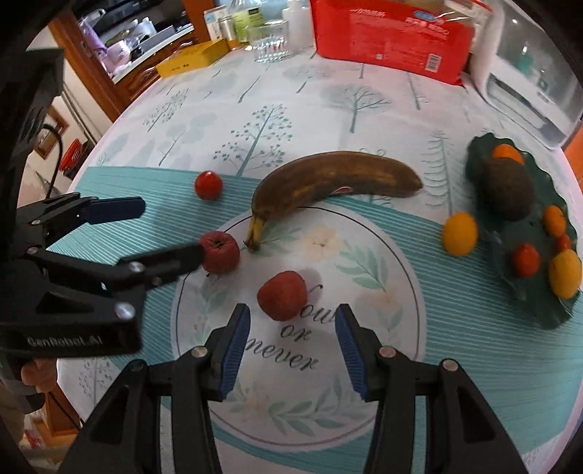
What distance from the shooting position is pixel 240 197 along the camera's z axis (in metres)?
0.197

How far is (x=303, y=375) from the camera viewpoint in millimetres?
139

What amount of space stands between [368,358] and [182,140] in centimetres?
31.1

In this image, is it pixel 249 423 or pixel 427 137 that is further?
pixel 427 137

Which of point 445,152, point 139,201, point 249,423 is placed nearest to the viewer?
point 249,423

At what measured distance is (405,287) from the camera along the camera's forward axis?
0.151 metres

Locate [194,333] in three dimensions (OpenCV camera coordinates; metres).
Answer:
(-0.079, 0.066, 0.158)

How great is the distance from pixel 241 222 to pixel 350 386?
0.156m

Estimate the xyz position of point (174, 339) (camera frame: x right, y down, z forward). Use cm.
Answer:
(-9.9, 7.5, 15.7)

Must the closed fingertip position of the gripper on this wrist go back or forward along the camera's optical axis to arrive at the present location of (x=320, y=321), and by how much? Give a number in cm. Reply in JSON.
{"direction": "forward", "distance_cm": 2.2}

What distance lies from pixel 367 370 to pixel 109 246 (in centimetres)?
28.6

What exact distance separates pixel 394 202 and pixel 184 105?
35.6 cm

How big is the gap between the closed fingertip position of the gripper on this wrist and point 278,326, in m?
0.032

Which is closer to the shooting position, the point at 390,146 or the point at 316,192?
the point at 316,192

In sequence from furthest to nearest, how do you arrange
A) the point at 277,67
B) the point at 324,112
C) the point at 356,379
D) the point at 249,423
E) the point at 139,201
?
1. the point at 277,67
2. the point at 324,112
3. the point at 139,201
4. the point at 249,423
5. the point at 356,379

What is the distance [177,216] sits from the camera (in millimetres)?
200

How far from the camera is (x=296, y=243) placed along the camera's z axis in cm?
17.4

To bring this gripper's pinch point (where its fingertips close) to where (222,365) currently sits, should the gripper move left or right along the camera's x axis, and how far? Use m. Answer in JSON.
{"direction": "left", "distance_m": 0.027}

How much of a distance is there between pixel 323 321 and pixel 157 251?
115 mm

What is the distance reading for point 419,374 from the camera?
0.218 feet

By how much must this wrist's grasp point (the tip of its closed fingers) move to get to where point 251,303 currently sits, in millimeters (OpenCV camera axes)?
(-31, 3, 32)

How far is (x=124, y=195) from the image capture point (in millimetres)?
228

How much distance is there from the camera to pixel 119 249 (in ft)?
0.647

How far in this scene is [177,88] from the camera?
328 mm

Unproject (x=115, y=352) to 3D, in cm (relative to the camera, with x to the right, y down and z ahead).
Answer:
(-6.9, 4.0, 6.0)

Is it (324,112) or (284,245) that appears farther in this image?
(324,112)

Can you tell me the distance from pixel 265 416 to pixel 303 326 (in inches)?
3.00
